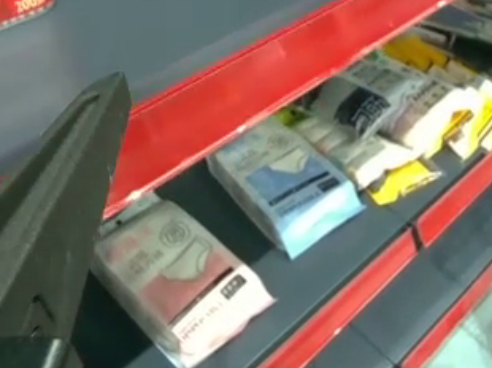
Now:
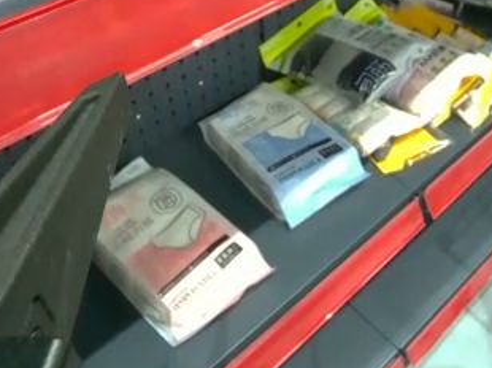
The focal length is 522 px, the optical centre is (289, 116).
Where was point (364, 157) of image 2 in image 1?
[360, 190]
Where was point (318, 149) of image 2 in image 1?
[317, 183]
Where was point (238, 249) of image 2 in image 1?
[242, 281]
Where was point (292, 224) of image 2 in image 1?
[292, 255]
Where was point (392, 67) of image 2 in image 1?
[387, 104]
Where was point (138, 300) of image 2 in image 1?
[150, 329]
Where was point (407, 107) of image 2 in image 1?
[401, 140]
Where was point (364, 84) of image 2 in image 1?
[360, 121]
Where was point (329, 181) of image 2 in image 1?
[327, 214]
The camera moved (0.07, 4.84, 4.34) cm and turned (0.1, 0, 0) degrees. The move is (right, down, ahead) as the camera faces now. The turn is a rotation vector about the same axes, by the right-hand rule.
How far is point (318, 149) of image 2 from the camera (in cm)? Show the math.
Same point in image 1: (317, 183)
Lens distortion: small
With the camera's turn undone = (317, 183) rotated by (-0.1, 0, 0) degrees = (317, 184)
Parallax in y = 184 − 149 = 35 px
Pixels from centre = 184 − 116 = 68 px
Depth = (focal length × move down − pixels from centre × move ahead) / parallax = (522 × 4.84 − 68 × 4.34) / 35 = (2526.48 − 295.12) / 35 = 2231.36 / 35 = 63.8 cm
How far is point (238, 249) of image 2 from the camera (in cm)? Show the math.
Same point in image 1: (242, 281)
Lens distortion: small
With the camera's turn undone = (242, 281) rotated by (-0.1, 0, 0) degrees = (242, 282)
Parallax in y = 282 − 249 = 33 px
Pixels from centre = 282 − 116 = 166 px
Depth = (focal length × move down − pixels from centre × move ahead) / parallax = (522 × 4.84 − 166 × 4.34) / 33 = (2526.48 − 720.44) / 33 = 1806.04 / 33 = 54.7 cm
